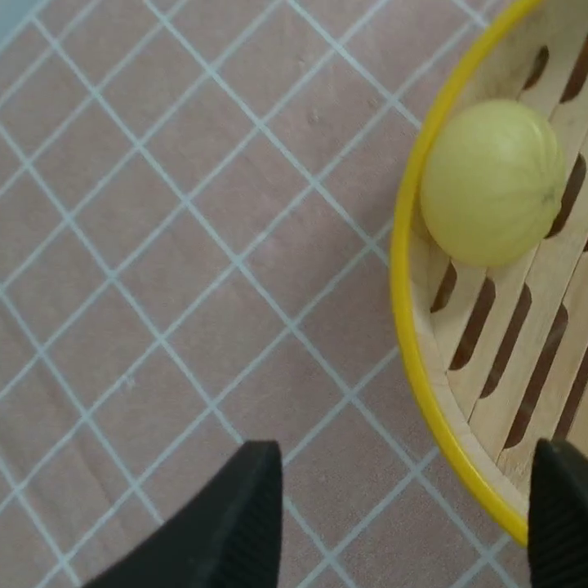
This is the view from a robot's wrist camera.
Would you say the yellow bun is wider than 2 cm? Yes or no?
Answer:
Yes.
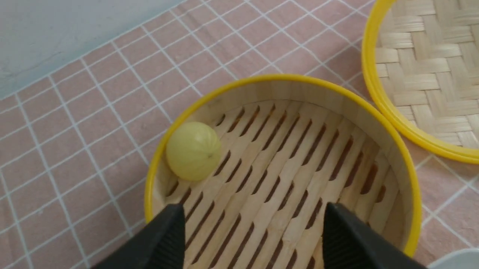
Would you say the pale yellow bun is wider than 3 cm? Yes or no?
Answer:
Yes.
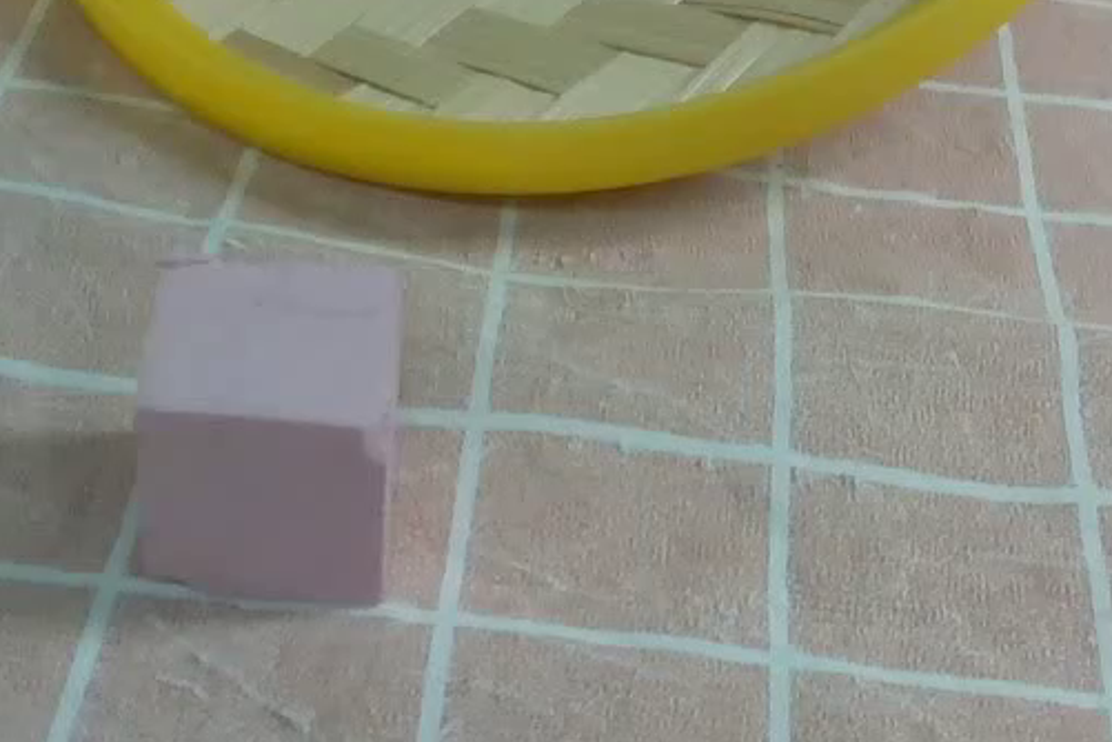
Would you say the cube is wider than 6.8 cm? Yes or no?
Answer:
No.
